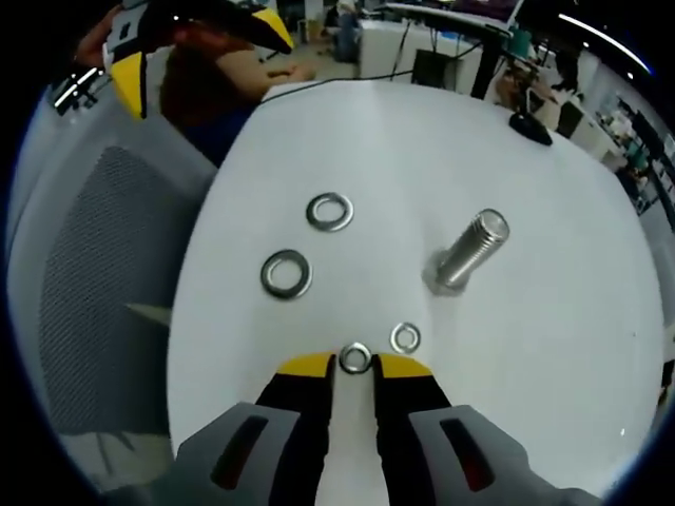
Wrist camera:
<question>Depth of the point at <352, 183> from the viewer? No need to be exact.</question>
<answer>About 18 centimeters</answer>
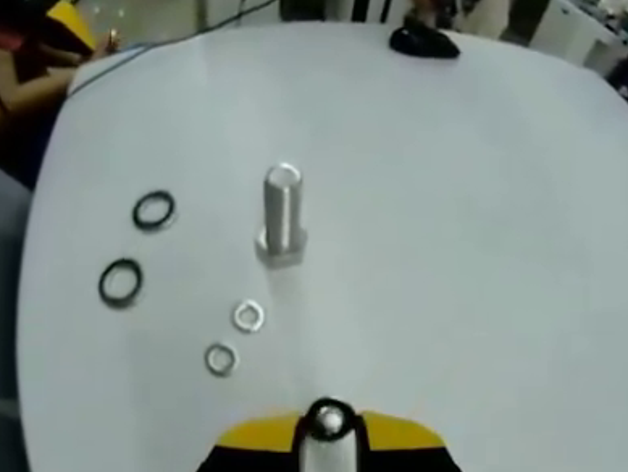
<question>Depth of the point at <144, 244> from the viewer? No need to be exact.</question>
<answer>About 21 centimeters</answer>
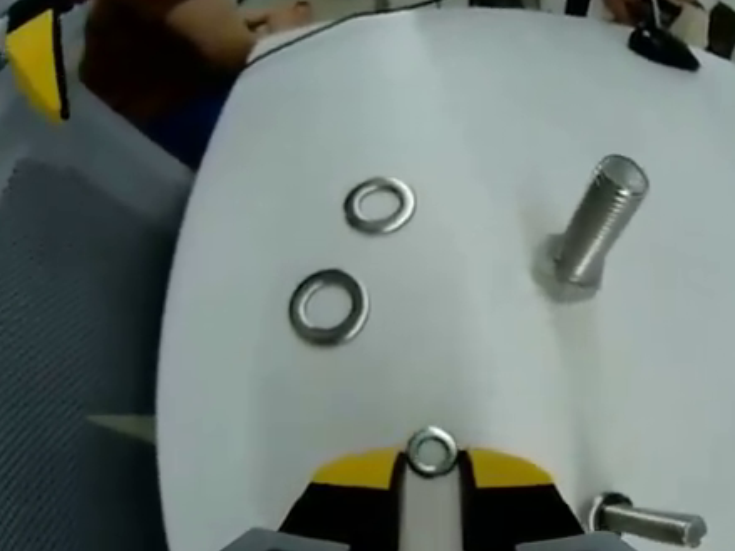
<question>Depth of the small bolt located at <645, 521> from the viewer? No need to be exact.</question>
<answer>About 6 centimeters</answer>
